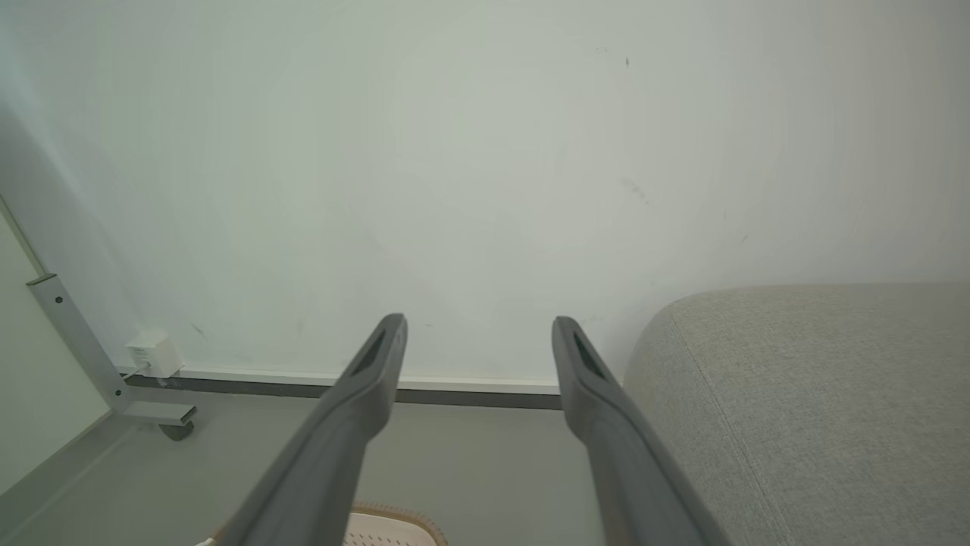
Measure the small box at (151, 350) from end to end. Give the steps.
Actual span ≈ 11.4 cm
Edges: (143, 333), (165, 377)
Span in pixels = √((165 − 143)² + (377 − 333)²) = 49 px
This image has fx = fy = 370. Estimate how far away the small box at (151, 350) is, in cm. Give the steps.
Depth = focal length × actual span / span in pixels = 370 × 11.4 / 49 = 86.1 cm
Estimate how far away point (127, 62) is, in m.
0.548
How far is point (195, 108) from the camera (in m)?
0.569
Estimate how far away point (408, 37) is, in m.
0.478
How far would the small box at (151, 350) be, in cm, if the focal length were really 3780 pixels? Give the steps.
Depth = focal length × actual span / span in pixels = 3780 × 11.4 / 49 = 879.4 cm
